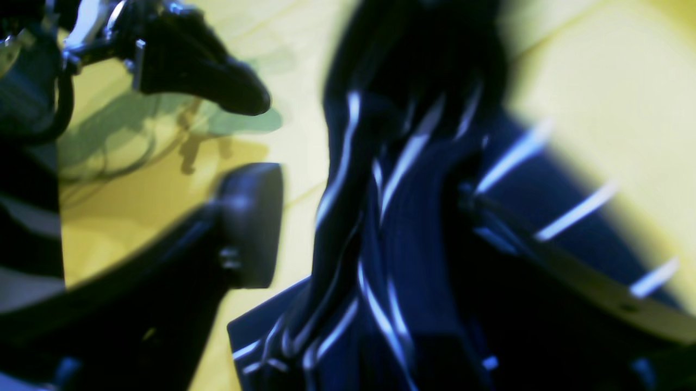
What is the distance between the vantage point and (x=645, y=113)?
21.4cm

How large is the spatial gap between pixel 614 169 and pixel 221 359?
0.980 ft

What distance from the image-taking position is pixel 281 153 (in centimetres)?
26.8

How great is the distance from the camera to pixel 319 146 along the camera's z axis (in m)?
0.265

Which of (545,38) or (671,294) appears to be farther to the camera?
(545,38)

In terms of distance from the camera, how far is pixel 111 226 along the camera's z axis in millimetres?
272

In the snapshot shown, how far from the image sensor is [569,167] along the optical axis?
0.210 m

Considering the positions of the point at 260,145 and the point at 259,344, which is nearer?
the point at 259,344

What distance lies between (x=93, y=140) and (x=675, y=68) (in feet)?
1.756

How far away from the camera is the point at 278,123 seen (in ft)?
0.926

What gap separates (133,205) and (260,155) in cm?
13.1

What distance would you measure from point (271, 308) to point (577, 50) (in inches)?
12.12

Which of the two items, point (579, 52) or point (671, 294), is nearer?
point (671, 294)

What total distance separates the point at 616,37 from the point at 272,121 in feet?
0.966

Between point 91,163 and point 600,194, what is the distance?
0.455 meters

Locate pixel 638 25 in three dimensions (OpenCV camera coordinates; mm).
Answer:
(226, -133, 228)

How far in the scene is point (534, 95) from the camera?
236 millimetres

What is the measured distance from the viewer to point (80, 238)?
0.889 ft

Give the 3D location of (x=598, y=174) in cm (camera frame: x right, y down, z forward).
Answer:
(17.3, -1.5, 20.5)

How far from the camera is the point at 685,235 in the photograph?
0.580 ft

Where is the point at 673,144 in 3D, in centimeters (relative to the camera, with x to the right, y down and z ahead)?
(22.7, -3.6, 20.4)
